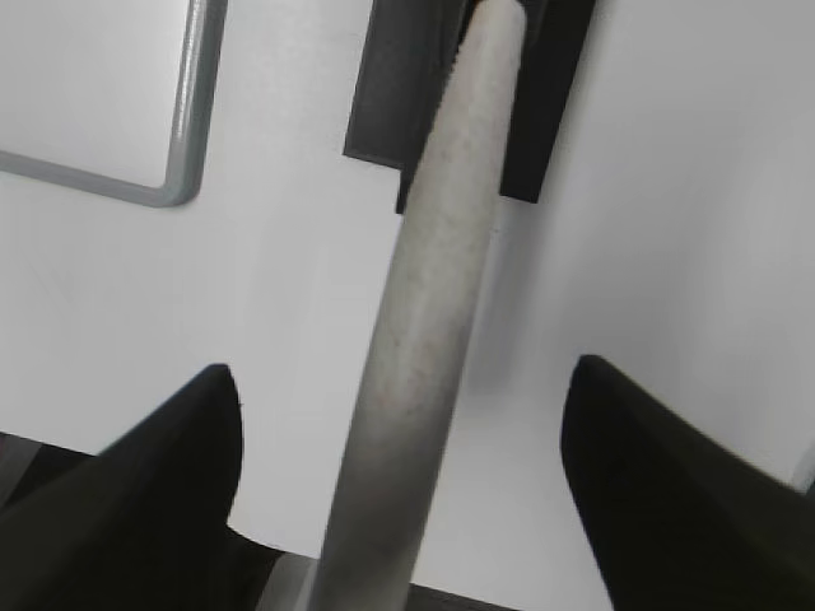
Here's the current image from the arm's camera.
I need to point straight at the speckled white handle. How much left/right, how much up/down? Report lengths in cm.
0.5 to the right / 2.4 up
